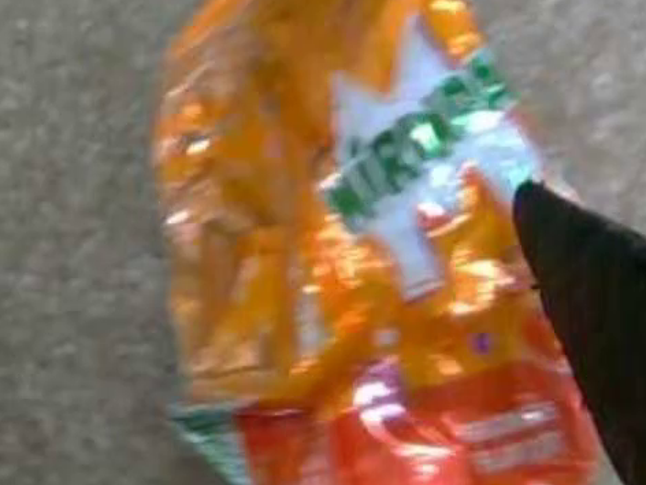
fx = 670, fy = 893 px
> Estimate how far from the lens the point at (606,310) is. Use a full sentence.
Measured from the camera, the point at (606,310) is 11.2 centimeters away.
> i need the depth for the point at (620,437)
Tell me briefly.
The point at (620,437) is at a depth of 11.0 centimeters.
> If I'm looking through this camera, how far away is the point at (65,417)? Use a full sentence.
The distance between the lens and the point at (65,417) is 13.0 centimeters.
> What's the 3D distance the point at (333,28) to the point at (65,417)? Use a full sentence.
The straight-line distance between the point at (333,28) and the point at (65,417) is 7.9 centimeters.
